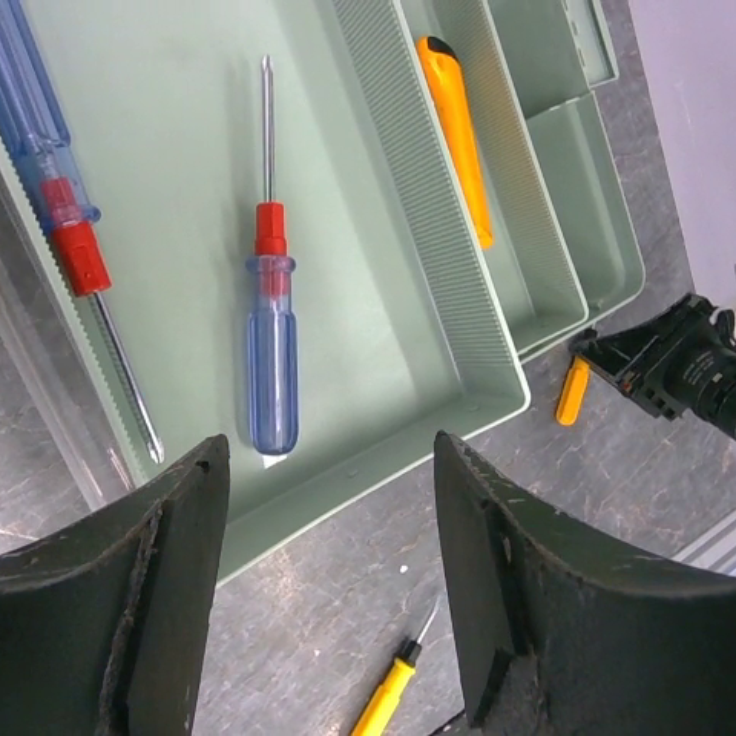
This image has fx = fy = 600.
- The blue-handled screwdriver at (273,371): how far in front of the fingers, along the direction the hand points? Tell me briefly.
- Roughly 3.1 in ahead of the tips.
- What direction, left or right, puts the gripper in line with the blue-handled screwdriver at (273,371)? Tell me briefly.
- Confirmed: left.
- What's the straight-line gap from fingertip to the yellow-collared screwdriver at (382,706)? Tell me briefly.
- About 16.6 in straight-line.
